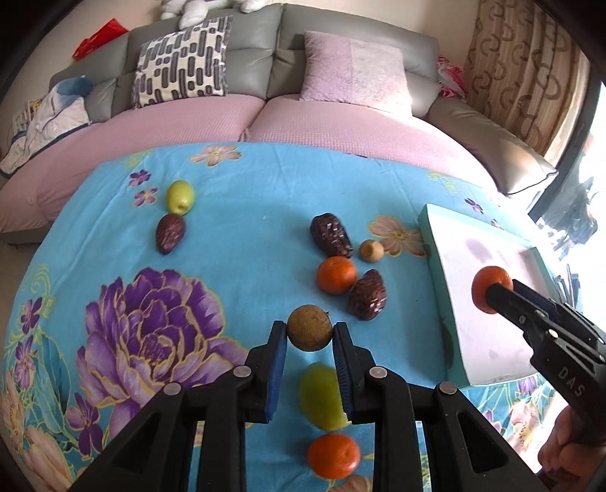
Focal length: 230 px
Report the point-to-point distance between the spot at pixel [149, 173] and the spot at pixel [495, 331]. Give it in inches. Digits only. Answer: 21.4
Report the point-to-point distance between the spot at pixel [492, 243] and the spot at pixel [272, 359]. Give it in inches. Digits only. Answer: 15.6
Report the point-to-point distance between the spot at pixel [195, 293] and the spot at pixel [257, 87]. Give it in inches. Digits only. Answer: 36.3
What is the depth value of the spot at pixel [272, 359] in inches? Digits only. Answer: 3.3
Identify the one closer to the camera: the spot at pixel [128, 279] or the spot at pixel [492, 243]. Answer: spot at pixel [128, 279]
